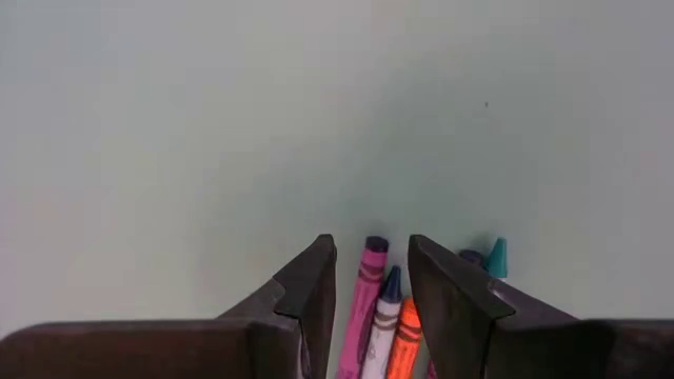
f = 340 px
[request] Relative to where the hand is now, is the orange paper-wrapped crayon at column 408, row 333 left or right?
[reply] Right for the orange paper-wrapped crayon at column 408, row 333.
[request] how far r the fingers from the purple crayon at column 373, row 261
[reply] It measures 0.003 metres.
